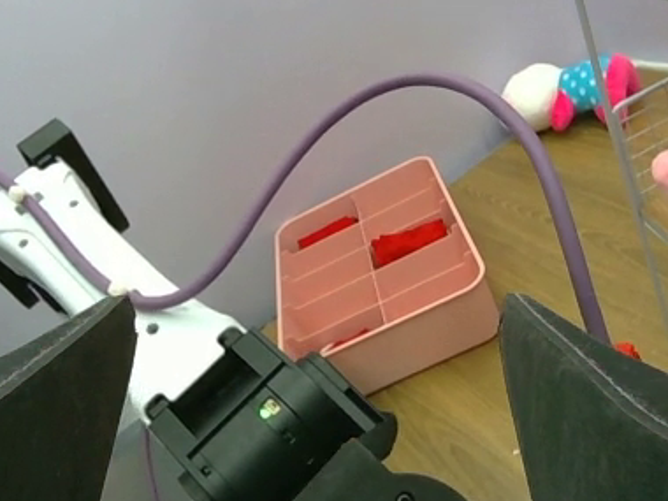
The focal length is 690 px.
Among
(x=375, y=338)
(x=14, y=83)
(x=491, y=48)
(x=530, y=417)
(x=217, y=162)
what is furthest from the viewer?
(x=491, y=48)

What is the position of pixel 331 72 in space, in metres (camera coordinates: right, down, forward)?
(-0.003, -0.238, 0.918)

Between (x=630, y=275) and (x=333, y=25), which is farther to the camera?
(x=333, y=25)

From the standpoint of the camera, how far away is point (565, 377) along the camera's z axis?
0.11 meters

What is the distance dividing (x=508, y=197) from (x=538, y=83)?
0.584 feet

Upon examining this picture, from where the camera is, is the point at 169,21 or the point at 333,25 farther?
the point at 333,25

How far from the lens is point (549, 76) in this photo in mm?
951

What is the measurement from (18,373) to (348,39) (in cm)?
86.7

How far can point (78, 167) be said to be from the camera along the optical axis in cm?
41.5

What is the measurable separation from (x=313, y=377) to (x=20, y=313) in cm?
65.9

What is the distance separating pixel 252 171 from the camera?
0.92 metres

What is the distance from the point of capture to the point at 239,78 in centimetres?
86.9

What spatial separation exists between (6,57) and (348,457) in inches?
27.23

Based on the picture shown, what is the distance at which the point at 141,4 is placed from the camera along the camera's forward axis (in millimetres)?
791

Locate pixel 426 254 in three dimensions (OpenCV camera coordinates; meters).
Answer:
(0.105, 0.003, 0.789)

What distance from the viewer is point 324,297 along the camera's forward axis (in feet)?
2.70

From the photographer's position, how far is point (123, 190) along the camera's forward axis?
2.804 ft

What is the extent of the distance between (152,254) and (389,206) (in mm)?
317

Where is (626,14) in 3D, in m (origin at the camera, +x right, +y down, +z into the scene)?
(0.429, -0.345, 0.988)

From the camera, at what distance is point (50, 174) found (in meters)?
0.38

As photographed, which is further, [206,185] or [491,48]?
[491,48]

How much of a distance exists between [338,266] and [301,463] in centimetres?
56.5

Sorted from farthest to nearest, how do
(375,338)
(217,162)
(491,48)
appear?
(491,48), (217,162), (375,338)
